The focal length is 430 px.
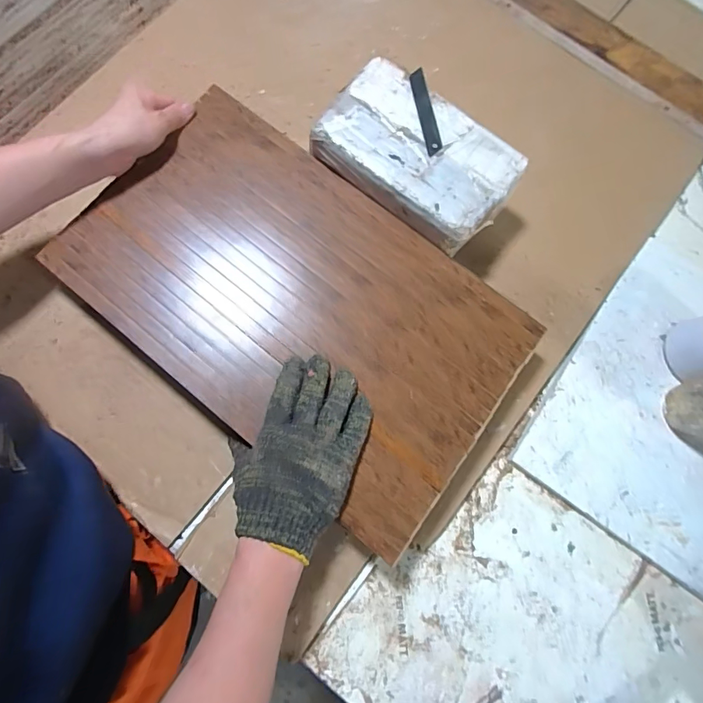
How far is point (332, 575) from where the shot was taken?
45.0cm

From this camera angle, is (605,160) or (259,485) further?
(605,160)

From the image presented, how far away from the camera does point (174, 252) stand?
16.96 inches

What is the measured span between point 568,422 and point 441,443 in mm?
176

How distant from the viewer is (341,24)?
1.900ft

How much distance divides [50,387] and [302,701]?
1215 mm

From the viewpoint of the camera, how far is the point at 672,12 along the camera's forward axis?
2.128ft

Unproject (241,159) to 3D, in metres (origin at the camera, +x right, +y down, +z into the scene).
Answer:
(-0.126, -0.215, 0.460)

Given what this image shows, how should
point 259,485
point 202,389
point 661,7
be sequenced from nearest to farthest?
point 259,485 → point 202,389 → point 661,7

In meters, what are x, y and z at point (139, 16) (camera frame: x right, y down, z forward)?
(-0.282, -0.442, 0.518)

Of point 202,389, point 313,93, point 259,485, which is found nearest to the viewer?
point 259,485

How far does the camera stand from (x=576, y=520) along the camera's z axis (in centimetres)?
50.8

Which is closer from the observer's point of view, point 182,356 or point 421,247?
point 182,356

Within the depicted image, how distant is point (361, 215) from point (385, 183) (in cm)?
4.3

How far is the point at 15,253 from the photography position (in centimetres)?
45.5

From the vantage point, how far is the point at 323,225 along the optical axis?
1.509 ft

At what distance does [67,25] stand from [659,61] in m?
0.741

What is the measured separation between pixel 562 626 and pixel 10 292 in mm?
700

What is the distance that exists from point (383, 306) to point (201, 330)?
187 millimetres

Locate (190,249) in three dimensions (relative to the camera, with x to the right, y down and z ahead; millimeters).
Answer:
(-173, -109, 435)

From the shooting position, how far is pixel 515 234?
55.0cm

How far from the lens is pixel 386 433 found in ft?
1.398

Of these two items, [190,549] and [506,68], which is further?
[506,68]
